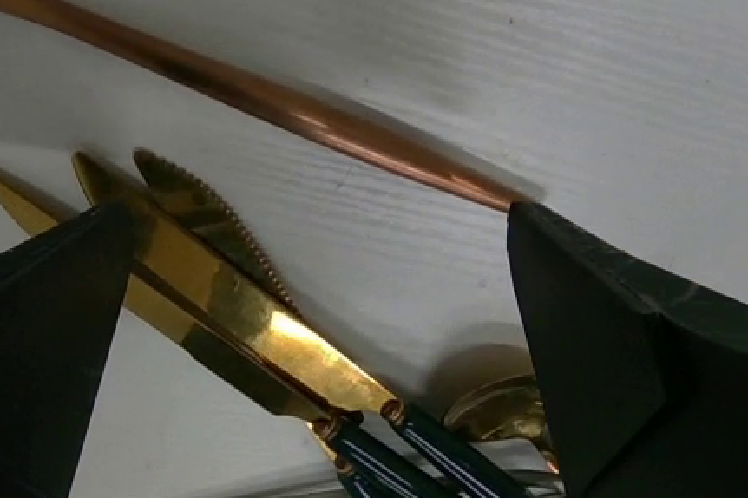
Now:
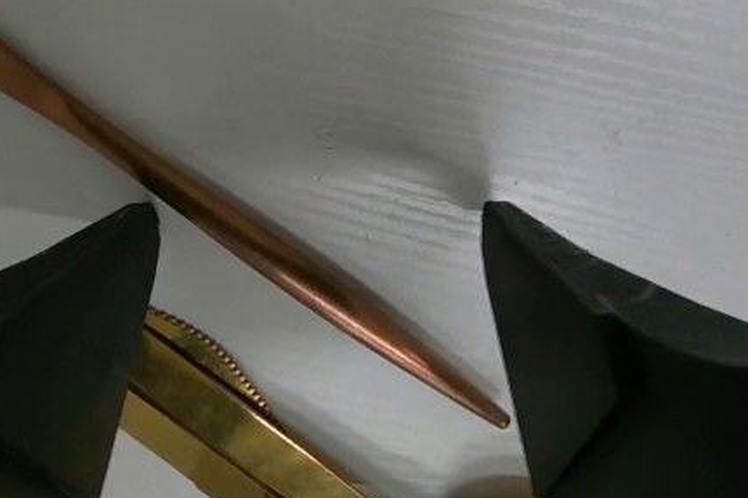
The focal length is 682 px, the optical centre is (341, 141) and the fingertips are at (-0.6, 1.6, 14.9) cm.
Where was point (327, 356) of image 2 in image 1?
[327, 213]
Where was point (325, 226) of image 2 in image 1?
[330, 68]
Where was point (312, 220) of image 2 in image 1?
[321, 66]
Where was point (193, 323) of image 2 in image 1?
[202, 177]
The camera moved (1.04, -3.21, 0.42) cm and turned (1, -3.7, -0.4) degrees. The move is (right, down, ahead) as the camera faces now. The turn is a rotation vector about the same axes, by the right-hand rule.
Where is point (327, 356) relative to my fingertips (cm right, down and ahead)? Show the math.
In image 1: (327, 213)
Lens distortion: small
Corrected for the turn = (327, 213) rotated by (-1, 3.7, 0.4) degrees = (371, 225)
Shift in y = 225 - 356 = -131 px
Pixels from centre = 225 - 141 = 84 px
Depth = (focal length * move down - pixels from centre * move ahead) / shift = (682 * (-3.21) - 84 * 0.42) / (-131) = (-2189.22 - 35.28) / (-131) = -2224.5 / (-131) = 17.0 cm
Right of the camera = (x - centre x) * depth / focal length = (327 - 341) * 17.0 / 682 = -0.3 cm
Down from the camera = (y - centre y) * depth / focal length = (356 - 141) * 17.0 / 682 = 5.4 cm
From the fingertips = (right, down, depth) - fingertips = (-0.3, 5.4, 17.0) - (-0.6, 1.6, 14.9) = (0.3, 3.8, 2.1) cm
Between the fingers? no
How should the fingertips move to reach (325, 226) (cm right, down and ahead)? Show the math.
In image 1: (330, 68)
Lens distortion: small
Corrected for the turn = (330, 68) rotated by (-1, 3.7, 0.4) degrees = (375, 80)
Shift in y = 80 - 226 = -146 px
Pixels from centre = 80 - 141 = -61 px
Depth = (focal length * move down - pixels from centre * move ahead) / shift = (682 * (-3.21) - (-61) * 0.42) / (-146) = (-2189.22 - (-25.62)) / (-146) = -2163.6 / (-146) = 14.8 cm
Right of the camera = (x - centre x) * depth / focal length = (325 - 341) * 14.8 / 682 = -0.3 cm
Down from the camera = (y - centre y) * depth / focal length = (226 - 141) * 14.8 / 682 = 1.8 cm
From the fingertips = (right, down, depth) - fingertips = (-0.3, 1.8, 14.8) - (-0.6, 1.6, 14.9) = (0.3, 0.2, -0.1) cm
Between the fingers? yes
